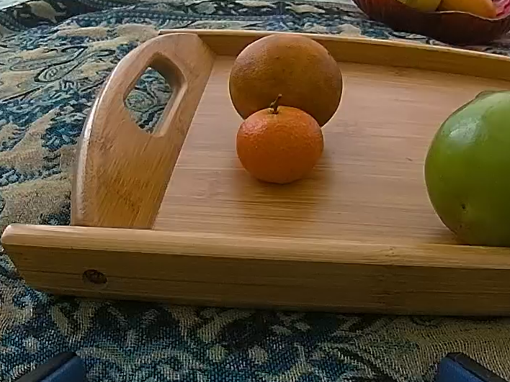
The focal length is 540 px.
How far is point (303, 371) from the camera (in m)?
0.148
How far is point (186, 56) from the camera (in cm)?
31.3
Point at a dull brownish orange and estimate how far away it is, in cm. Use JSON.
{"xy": [286, 76], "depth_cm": 22.4}
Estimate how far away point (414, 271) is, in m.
0.155
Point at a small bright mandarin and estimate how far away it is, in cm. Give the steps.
Pixel: (280, 142)
Edges: (236, 149), (323, 141)
Apparent size = √((323 − 236)² + (149 − 141)²) = 87 px
True size ≈ 3.5 cm
Distance = focal length × true size ÷ apparent size = 540 × 3.5 ÷ 87 = 21.7 cm
